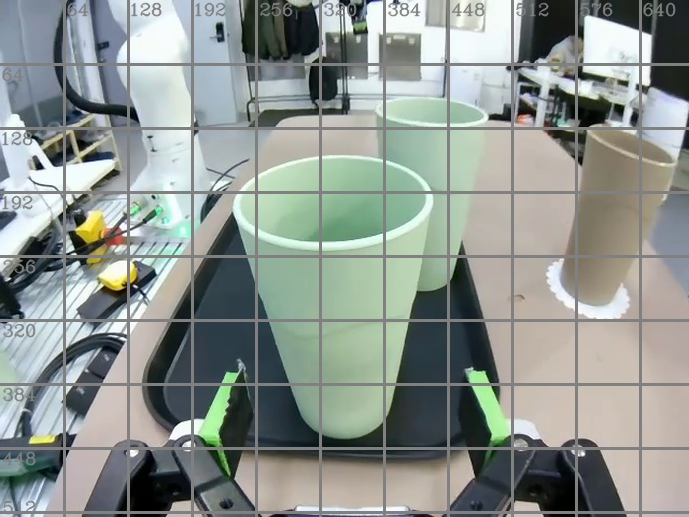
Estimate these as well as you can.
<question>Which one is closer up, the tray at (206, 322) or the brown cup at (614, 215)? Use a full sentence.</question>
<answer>In the depth comparison of the tray at (206, 322) and the brown cup at (614, 215), the closer one is the brown cup.</answer>
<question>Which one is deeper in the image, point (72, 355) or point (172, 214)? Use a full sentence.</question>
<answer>Between point (172, 214) and point (72, 355), the more distant from the lens is point (172, 214).</answer>
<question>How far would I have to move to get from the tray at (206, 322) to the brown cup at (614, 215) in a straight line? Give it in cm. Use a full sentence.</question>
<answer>The distance of the tray at (206, 322) from the brown cup at (614, 215) is about 36.2 cm.</answer>
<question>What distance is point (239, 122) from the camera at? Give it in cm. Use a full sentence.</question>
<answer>Point (239, 122) sits 382.5 cm from the camera.</answer>
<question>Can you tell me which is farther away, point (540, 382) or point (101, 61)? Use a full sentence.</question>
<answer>Out of point (540, 382) and point (101, 61), the one further from the camera is point (101, 61).</answer>
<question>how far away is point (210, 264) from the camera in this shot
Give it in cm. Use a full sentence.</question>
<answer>Looking through the camera, point (210, 264) is about 38.1 cm away.</answer>
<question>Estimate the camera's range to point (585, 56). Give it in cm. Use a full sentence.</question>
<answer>From where the picture was taken, point (585, 56) is about 199.5 cm away.</answer>
